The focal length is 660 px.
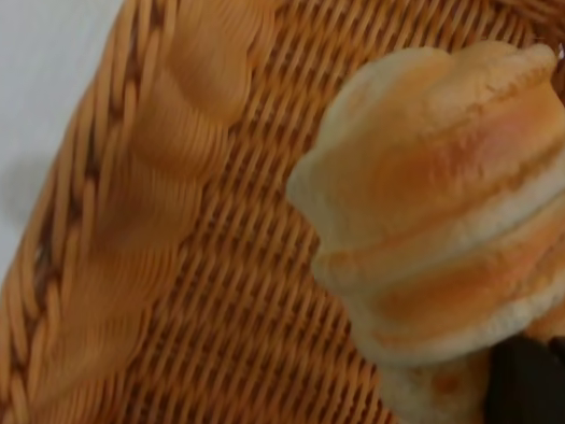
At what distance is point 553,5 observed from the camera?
0.920ft

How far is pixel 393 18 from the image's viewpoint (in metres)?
0.27

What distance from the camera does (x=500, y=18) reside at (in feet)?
0.93

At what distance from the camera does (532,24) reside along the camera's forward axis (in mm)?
286

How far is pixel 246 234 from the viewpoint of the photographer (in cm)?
25.4

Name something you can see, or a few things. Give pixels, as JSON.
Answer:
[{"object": "bread", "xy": [464, 217]}, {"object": "basket weave", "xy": [237, 326]}]

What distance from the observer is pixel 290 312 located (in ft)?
0.84

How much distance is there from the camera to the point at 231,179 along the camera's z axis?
25.4cm

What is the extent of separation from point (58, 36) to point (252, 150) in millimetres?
86

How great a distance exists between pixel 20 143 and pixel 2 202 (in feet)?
0.08

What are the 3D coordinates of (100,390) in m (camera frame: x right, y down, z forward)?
(-0.065, 0.063, 0.234)

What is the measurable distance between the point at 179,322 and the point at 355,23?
137 millimetres

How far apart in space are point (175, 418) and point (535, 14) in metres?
0.22

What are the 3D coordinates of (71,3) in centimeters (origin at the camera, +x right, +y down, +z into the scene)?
(-8.1, -8.1, 26.1)

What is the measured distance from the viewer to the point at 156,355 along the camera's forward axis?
24.7 centimetres
